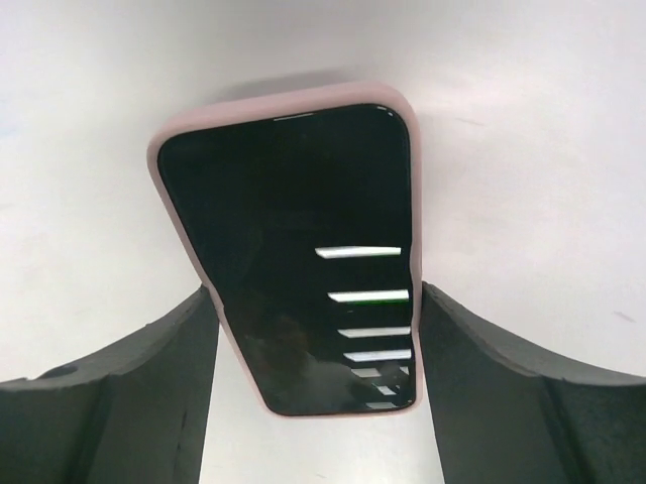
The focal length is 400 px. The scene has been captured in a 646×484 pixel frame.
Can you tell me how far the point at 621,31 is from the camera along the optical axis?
13.8cm

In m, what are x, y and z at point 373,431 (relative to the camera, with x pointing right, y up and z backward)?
(0.028, -0.103, -0.220)

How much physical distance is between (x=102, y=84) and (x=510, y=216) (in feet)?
0.572

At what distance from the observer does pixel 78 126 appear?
0.161m

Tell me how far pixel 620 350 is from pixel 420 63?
0.167 m

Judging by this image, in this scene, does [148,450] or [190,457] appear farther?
[190,457]

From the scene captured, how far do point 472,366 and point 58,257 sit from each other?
0.189 m

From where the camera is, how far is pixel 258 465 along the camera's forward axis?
237mm

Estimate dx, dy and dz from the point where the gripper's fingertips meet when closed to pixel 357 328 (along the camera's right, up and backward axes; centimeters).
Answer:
(1.4, -1.3, -0.2)

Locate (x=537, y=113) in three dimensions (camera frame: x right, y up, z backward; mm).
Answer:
(82, 51, -150)

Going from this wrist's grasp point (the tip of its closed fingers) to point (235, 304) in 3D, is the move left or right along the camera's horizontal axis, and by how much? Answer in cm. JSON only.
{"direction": "left", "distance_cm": 3.2}

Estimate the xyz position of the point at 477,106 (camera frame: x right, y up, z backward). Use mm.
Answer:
(59, 54, -150)

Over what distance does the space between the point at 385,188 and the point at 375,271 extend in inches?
1.22

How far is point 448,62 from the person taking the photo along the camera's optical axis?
14.4 centimetres

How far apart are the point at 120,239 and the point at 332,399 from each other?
12.1 centimetres

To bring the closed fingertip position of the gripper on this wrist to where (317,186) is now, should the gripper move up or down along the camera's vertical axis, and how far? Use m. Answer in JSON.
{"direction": "up", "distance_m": 0.037}

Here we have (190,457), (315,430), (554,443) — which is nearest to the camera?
(554,443)

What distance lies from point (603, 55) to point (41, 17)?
8.12 inches

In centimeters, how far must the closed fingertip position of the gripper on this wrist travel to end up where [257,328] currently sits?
2.9

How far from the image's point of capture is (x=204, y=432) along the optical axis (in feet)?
0.387

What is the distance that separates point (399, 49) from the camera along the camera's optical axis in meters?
0.144

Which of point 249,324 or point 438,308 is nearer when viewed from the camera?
point 438,308

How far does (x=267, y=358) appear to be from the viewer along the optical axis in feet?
0.535

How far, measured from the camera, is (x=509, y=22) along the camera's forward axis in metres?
0.138

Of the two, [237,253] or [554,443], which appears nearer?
[554,443]

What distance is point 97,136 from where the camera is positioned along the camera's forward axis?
0.162 meters

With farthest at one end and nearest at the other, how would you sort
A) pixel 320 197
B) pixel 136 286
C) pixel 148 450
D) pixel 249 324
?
pixel 136 286 > pixel 249 324 > pixel 320 197 > pixel 148 450
